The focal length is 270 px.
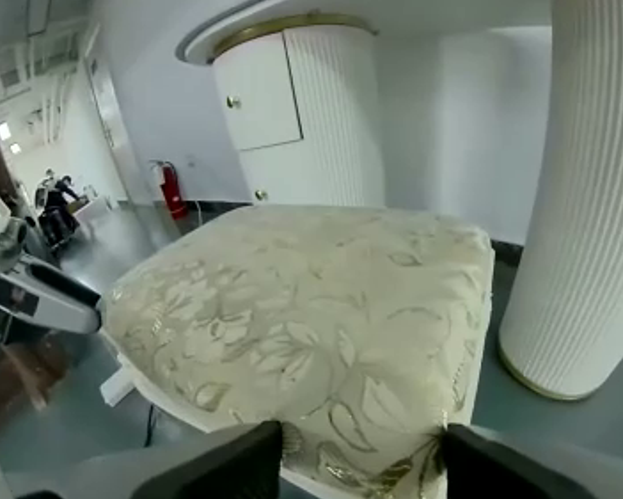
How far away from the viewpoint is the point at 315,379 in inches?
4.09

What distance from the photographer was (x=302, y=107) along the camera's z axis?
53.5cm

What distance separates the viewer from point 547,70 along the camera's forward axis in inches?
15.63

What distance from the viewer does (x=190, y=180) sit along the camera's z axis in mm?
1885

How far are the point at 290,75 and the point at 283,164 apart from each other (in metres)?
0.186

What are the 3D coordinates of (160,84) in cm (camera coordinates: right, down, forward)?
(-100.2, -108.8, 158.0)

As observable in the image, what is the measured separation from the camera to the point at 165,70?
4.862 ft

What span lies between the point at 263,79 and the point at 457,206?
62.2 centimetres

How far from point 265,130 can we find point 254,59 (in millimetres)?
147

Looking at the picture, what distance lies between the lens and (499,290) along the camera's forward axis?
0.677m

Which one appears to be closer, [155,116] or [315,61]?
[315,61]

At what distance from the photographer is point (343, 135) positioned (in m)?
0.580

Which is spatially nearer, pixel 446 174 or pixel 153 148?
pixel 446 174

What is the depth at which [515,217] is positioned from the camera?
0.638 metres

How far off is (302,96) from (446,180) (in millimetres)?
466

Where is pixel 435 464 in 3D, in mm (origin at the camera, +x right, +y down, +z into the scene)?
(44, 79, 73)

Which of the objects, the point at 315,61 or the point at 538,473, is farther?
the point at 315,61

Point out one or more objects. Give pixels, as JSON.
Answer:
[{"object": "fluted column", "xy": [620, 173]}]
